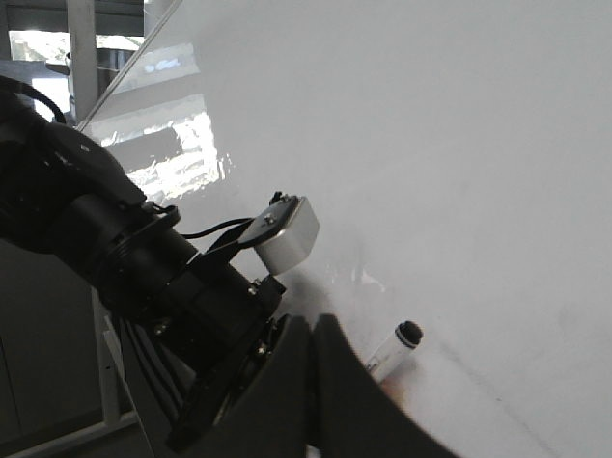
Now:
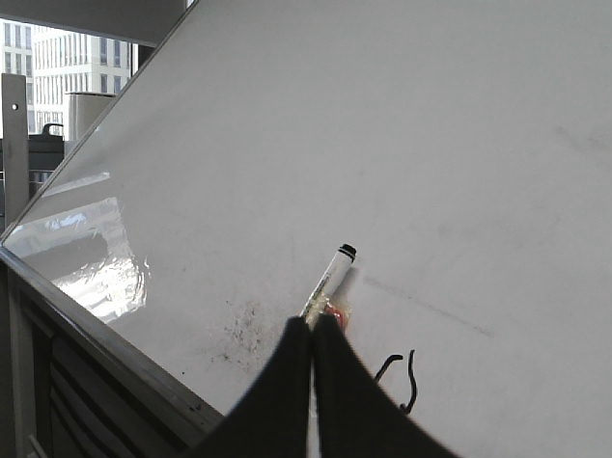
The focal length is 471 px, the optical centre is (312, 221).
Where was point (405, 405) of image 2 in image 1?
out of view
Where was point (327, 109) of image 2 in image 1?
[434, 68]
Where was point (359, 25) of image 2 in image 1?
out of view
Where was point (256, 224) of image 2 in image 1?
[321, 214]
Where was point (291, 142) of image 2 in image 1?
[379, 107]
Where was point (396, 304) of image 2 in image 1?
[478, 401]
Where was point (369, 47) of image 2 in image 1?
out of view
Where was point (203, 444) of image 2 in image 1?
on the gripper
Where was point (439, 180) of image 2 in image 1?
[576, 236]
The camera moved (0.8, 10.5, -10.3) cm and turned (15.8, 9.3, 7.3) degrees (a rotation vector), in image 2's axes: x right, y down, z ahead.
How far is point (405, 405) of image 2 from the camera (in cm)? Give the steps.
In image 1: out of view, so can't triangulate
Depth ~ 31.1 cm
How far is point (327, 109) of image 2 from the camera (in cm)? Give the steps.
In image 1: (434, 68)
Lens distortion: small
Without the rotation = (434, 68) rotated by (-15.8, -9.3, -7.3) degrees = (340, 197)
Disparity in y = 197 - 109 = 88 px
Pixels from centre = 197 - 221 = -24 px
Depth = (focal length * move down - pixels from centre * move ahead) / disparity = (471 * 10.5 - (-24) * (-10.3)) / 88 = (4945.5 - 247.2) / 88 = 4698.3 / 88 = 53.4 cm
